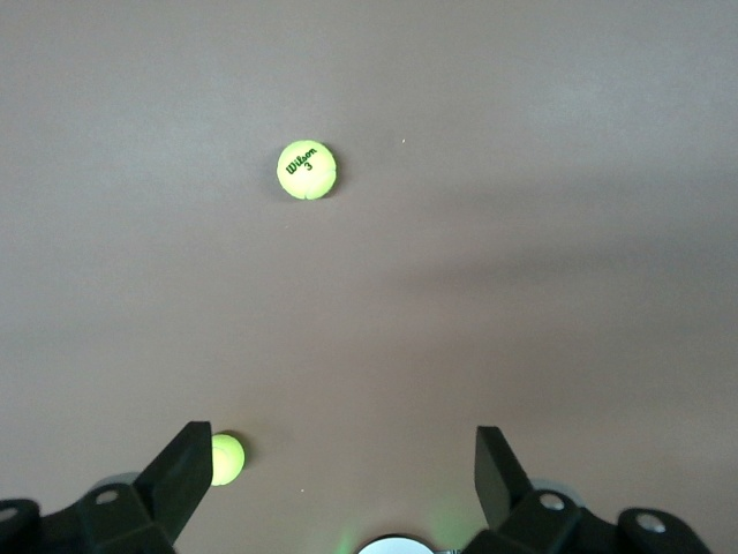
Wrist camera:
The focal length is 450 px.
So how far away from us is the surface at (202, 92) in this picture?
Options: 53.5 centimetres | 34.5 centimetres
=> 53.5 centimetres
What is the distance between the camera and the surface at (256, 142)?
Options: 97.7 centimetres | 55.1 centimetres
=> 55.1 centimetres
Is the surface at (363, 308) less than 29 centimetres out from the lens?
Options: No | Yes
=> No
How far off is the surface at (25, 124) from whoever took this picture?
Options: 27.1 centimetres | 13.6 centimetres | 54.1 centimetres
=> 54.1 centimetres
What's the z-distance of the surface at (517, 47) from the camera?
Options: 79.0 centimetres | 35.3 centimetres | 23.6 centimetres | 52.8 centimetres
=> 52.8 centimetres
